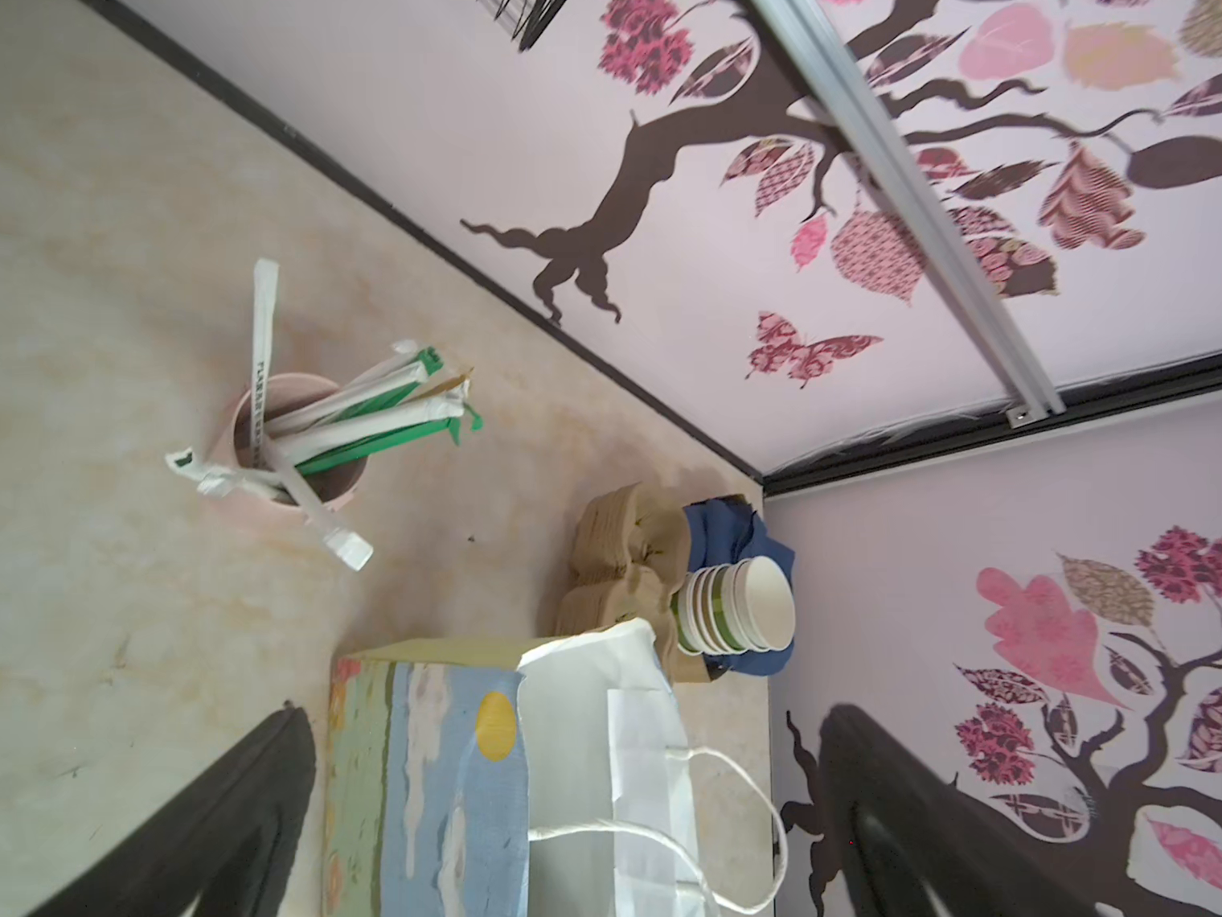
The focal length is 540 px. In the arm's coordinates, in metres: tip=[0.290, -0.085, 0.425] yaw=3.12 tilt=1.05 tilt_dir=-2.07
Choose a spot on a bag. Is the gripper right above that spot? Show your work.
Bag: at (512, 814)
Going straight down, the gripper lands at: (190, 706)
Gap right in the picture ≈ 0.096 m
Gap up in the picture ≈ -0.038 m
Picture right, in the arm's axes = (cos(yaw), sin(yaw)) = (cos(3.12), sin(3.12)) = (-1.000, 0.022)
Picture up, in the arm's axes = (-sin(yaw), cos(yaw)) = (-0.022, -1.000)
Move = gap right × picture right + gap up × picture up = 0.096 × (-1.000, 0.022) + (-0.038) × (-0.022, -1.000) = (-0.095, 0.040) m
New position = tip + move = (0.290, -0.085) + (-0.095, 0.040) = (0.195, -0.045) m
Distance to move = √((-0.095)² + 0.040²) = 0.103 m
Lined up (within 0.02 m)? 0.103 ≥ 0.02, so no
